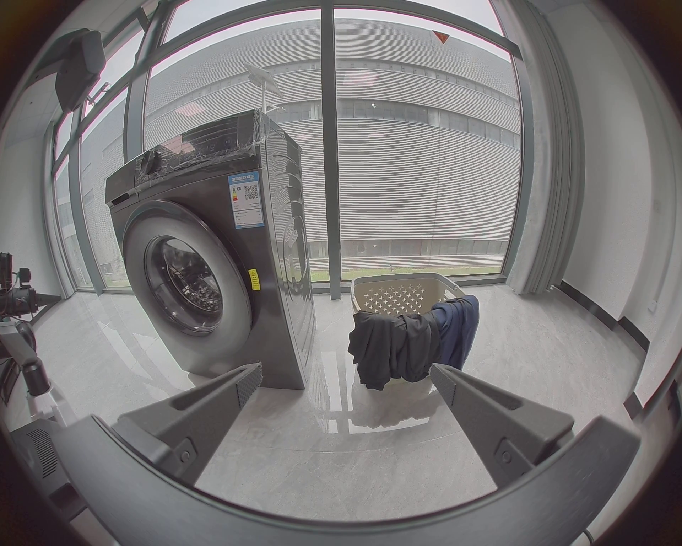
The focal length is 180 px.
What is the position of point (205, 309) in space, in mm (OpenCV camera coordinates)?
(-452, 122, 525)

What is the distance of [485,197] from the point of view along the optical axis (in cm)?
106.9

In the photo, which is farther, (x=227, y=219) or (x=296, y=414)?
(x=296, y=414)

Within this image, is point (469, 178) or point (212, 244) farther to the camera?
point (469, 178)

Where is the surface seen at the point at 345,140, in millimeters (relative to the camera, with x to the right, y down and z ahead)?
(23, -760, 925)

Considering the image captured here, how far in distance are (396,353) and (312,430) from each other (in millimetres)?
372

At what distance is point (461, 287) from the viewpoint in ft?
4.133

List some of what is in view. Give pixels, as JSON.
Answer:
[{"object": "curtain", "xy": [546, 178]}]

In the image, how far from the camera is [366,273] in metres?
1.292

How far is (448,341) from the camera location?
48.0 cm

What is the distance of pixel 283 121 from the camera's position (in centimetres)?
83.4

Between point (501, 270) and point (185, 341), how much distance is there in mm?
2120

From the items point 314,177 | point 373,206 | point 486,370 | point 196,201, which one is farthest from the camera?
point 373,206

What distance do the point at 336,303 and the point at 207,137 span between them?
103.0 centimetres

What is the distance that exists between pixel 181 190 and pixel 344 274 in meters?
1.068

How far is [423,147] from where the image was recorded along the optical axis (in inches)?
37.05

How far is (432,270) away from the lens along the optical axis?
130.2cm

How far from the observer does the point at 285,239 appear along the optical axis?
457 millimetres
